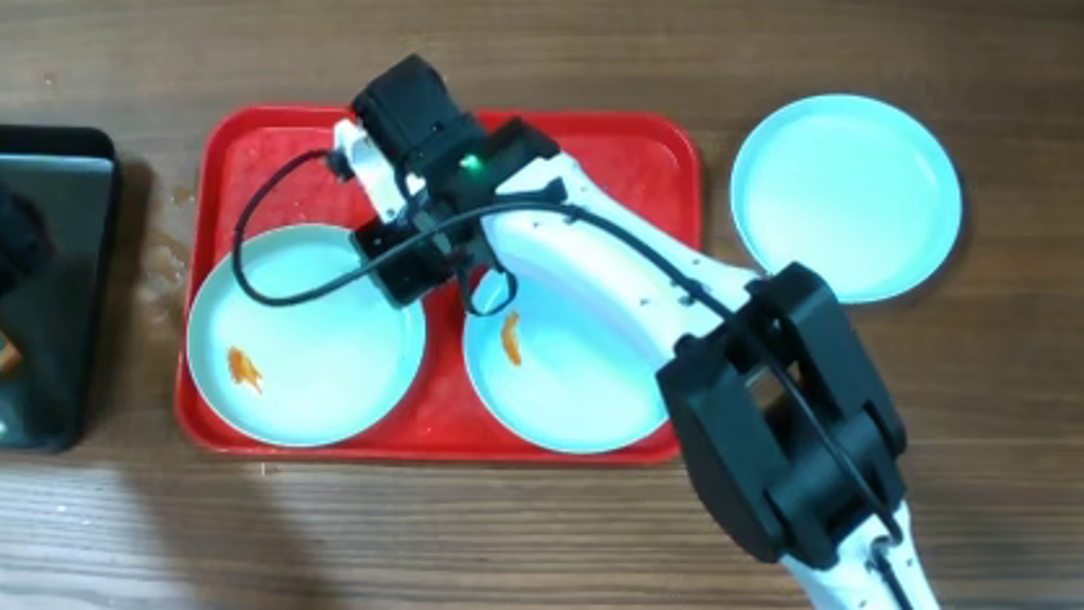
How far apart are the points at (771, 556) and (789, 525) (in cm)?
2.3
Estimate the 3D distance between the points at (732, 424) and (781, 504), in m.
0.051
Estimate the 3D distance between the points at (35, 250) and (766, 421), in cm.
50.6
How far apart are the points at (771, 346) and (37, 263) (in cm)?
49.2
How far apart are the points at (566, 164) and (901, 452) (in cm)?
23.9
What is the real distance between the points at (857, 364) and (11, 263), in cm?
53.5
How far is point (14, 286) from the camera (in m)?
0.771
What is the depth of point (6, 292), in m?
0.772
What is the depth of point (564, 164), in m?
0.667
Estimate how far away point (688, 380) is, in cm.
53.7
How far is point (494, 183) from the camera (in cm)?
67.6
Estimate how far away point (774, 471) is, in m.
0.556
